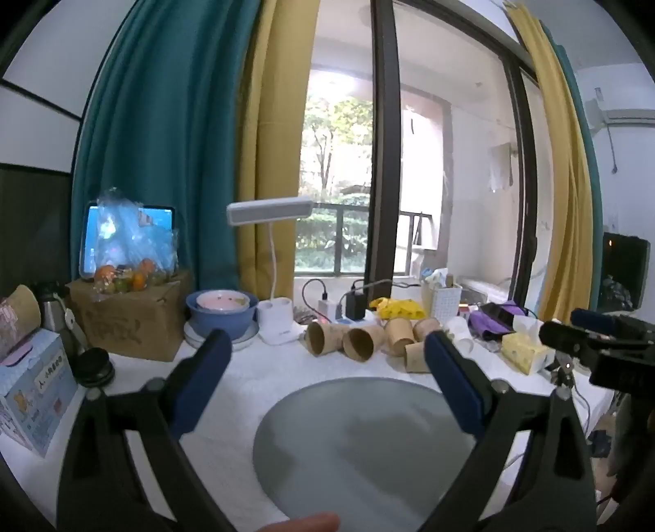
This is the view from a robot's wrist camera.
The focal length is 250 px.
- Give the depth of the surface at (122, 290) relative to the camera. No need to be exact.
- Its depth is about 0.34m.
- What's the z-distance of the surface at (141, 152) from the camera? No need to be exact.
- I'd estimate 0.44m.
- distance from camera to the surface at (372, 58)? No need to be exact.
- Roughly 0.66m from the viewpoint.
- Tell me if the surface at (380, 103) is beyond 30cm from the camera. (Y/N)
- Y
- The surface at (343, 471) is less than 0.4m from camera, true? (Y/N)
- Y
